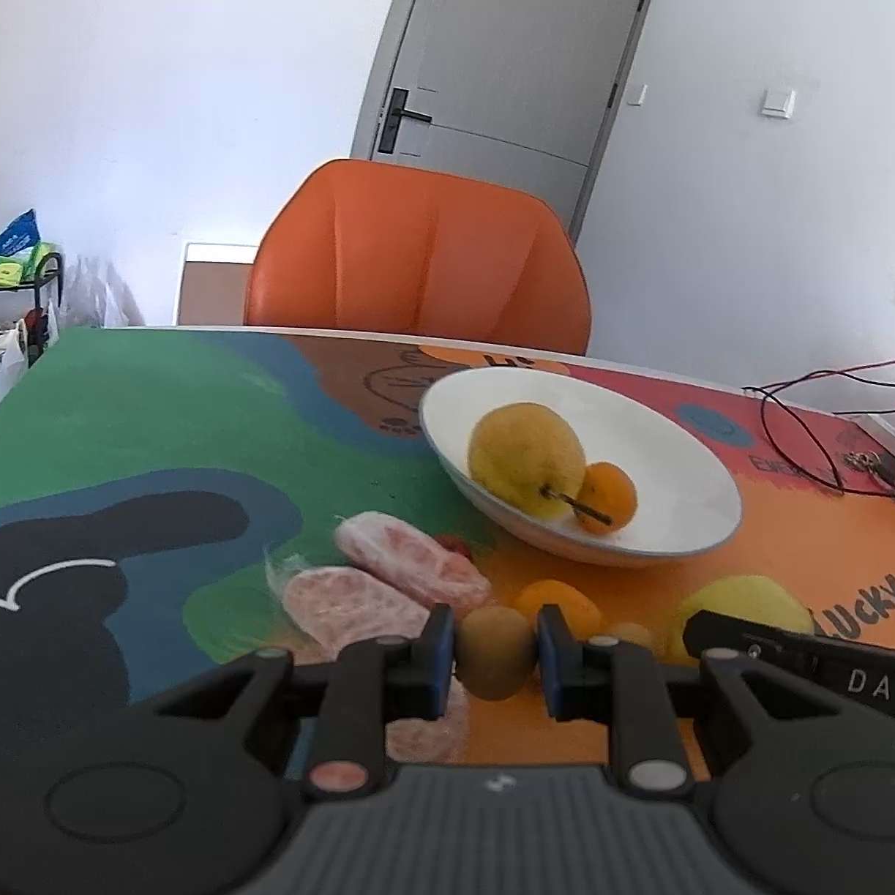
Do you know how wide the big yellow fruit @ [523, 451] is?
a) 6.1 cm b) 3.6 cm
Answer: a) 6.1 cm
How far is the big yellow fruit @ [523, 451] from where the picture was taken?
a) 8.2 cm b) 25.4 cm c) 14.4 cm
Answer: b) 25.4 cm
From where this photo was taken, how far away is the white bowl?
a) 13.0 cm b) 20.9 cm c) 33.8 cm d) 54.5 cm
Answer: c) 33.8 cm
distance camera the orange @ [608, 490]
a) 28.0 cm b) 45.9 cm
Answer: a) 28.0 cm
